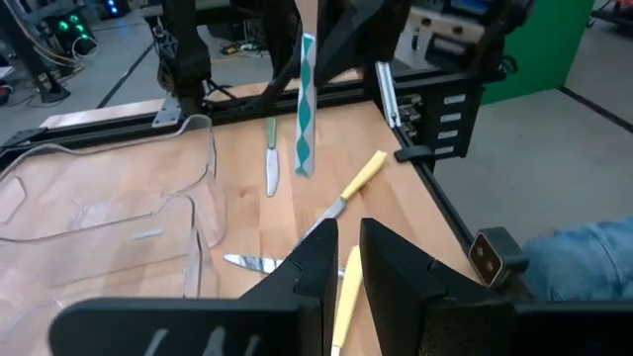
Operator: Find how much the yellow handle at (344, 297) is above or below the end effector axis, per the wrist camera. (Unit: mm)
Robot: 167 millimeters down
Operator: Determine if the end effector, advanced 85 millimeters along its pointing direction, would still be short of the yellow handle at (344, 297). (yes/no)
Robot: Yes
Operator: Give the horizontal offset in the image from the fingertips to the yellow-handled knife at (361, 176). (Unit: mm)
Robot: 51 millimeters right
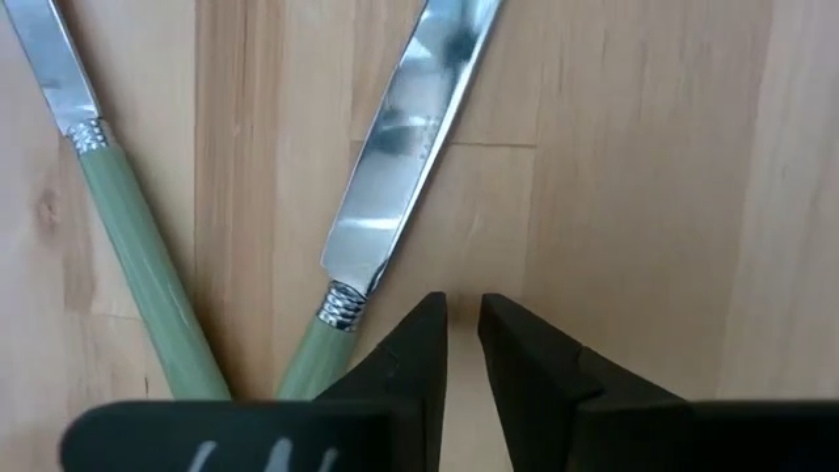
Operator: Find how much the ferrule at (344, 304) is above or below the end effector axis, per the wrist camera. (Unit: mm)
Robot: 11 millimeters up
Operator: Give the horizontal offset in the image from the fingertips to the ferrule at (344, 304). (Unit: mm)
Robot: 27 millimeters left
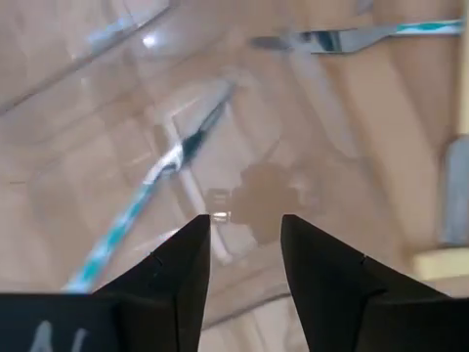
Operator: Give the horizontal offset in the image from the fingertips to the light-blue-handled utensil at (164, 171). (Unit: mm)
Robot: 55 millimeters left
